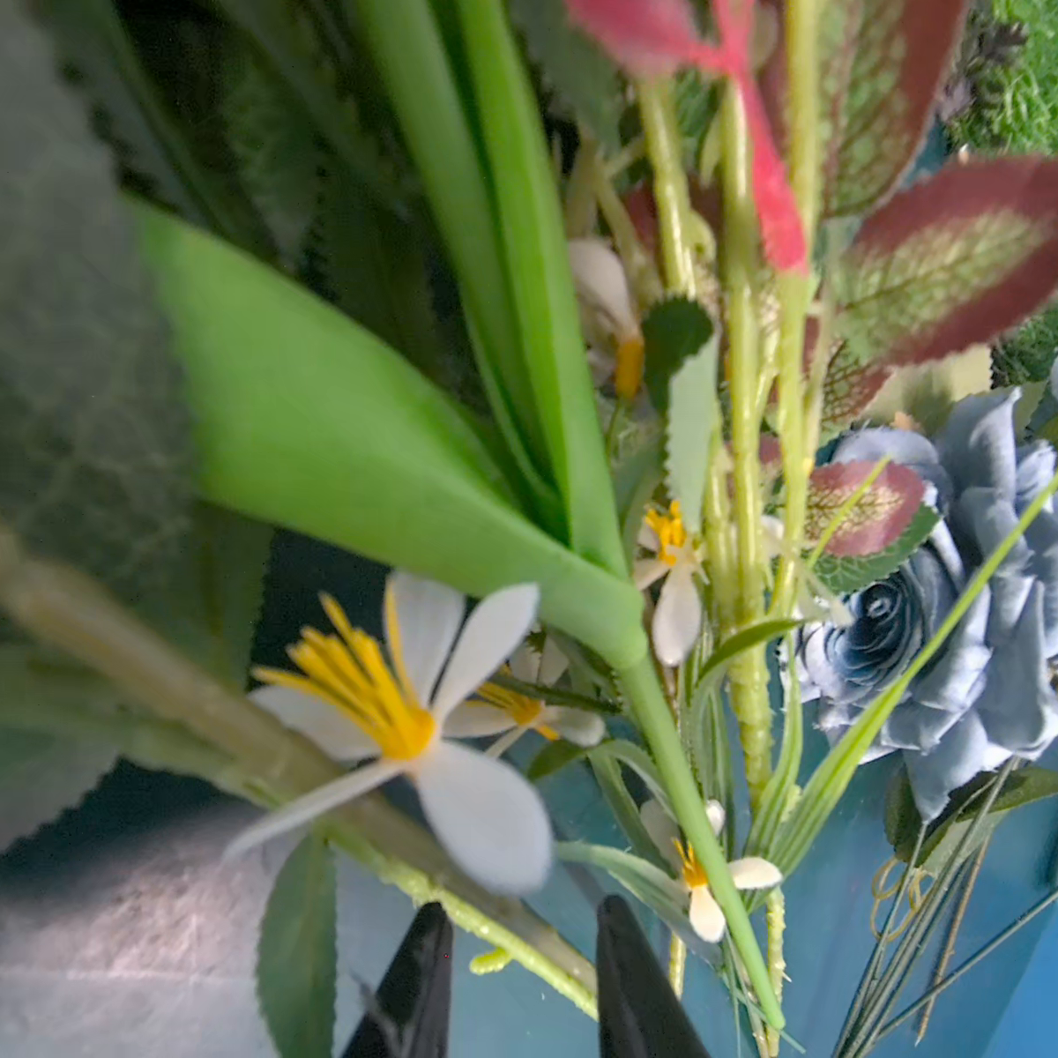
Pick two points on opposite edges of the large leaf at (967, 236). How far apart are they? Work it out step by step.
Real size ≈ 1.8 cm
Opposite edges: (931, 176), (1019, 322)
Apparent size = √((1019 − 931)² + (322 − 176)²) = 170 px
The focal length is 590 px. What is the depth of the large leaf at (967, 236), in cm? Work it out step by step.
Distance = focal length × real size / apparent size = 590 × 1.8 / 170 = 6.2 cm
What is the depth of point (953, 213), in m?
0.066
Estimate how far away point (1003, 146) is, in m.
0.158
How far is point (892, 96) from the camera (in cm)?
6.2
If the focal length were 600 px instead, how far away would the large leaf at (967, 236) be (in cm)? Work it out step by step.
Distance = focal length × real size / apparent size = 600 × 1.8 / 170 = 6.4 cm
